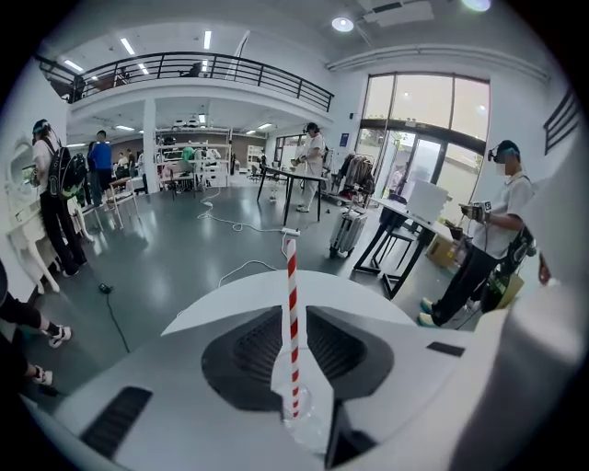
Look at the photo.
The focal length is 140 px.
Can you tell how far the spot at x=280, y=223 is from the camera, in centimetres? 204.1 centimetres
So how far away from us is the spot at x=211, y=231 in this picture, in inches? 61.8 inches
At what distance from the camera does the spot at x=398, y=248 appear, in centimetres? 197.7 centimetres
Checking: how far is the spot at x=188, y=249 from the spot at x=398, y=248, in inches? 115.5 inches
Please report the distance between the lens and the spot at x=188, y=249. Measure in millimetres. 1217 millimetres
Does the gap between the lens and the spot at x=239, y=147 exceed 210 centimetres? yes
